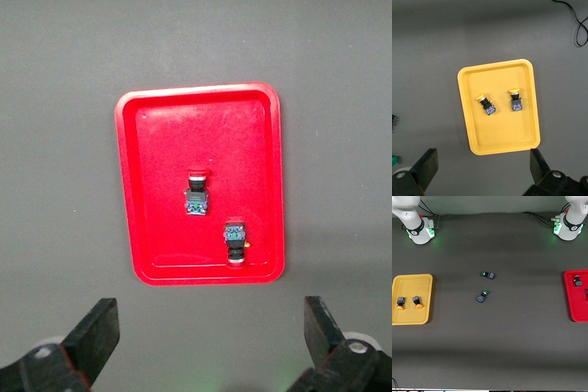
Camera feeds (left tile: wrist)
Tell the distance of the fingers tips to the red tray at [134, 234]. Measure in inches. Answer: 17.1 inches.
